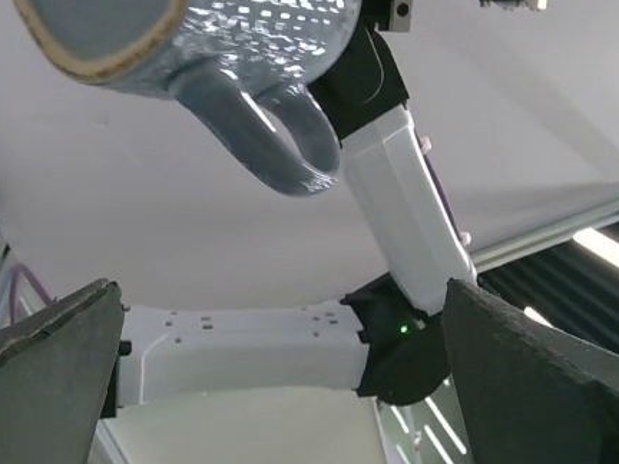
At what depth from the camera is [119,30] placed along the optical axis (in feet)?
0.349

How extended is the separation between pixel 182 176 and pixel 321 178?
562 mm

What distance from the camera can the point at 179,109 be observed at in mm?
650

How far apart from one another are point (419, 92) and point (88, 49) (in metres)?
0.640

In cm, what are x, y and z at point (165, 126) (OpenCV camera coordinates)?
(-17.1, -12.5, 65.5)

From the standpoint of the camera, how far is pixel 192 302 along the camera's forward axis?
0.774 metres

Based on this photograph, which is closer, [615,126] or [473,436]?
[473,436]

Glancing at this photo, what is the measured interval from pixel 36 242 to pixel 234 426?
41.4 centimetres

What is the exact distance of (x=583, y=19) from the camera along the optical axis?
2.349 feet

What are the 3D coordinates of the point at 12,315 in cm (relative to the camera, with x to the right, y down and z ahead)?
(-29.9, 8.4, 55.0)

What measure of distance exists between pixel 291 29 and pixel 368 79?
0.672ft

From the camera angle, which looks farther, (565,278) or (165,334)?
(565,278)

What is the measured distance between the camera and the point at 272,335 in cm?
42.8

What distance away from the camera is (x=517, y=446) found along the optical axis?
10.2 cm

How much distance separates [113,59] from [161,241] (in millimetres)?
630

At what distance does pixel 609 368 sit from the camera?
0.289 ft

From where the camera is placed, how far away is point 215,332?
418 mm

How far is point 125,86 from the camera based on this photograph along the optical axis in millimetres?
118

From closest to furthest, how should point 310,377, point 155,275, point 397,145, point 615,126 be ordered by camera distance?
point 397,145 < point 310,377 < point 155,275 < point 615,126

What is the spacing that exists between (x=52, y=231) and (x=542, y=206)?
0.688m

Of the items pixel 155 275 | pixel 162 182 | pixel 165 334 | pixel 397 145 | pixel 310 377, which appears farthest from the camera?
pixel 155 275

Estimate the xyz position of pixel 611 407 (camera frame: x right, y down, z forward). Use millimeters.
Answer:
(39, 23, 74)

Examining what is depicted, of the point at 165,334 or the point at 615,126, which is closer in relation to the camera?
the point at 165,334
